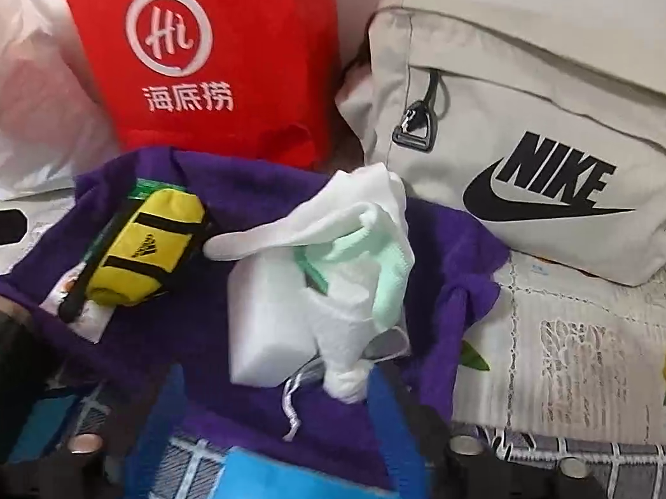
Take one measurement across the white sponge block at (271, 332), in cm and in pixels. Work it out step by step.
Real span ≈ 8.1 cm
Opposite edges: (270, 248), (273, 386)
Span in the image = √((273 - 270)² + (386 - 248)²) = 138 px
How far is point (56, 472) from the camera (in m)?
0.06
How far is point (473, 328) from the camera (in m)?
0.24
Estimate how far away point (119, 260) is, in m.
0.28
